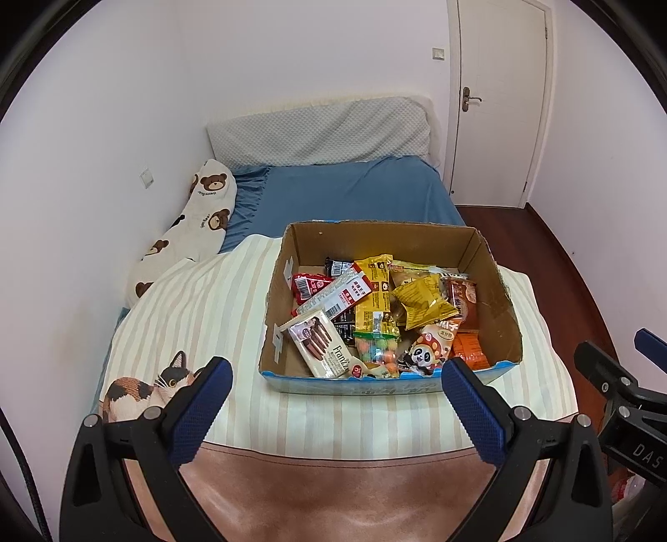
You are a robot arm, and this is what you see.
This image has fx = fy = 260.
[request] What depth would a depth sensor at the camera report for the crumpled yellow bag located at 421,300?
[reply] 346 mm
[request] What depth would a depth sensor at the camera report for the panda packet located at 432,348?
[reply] 335 mm
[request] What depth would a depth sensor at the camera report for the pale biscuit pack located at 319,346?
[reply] 335 mm
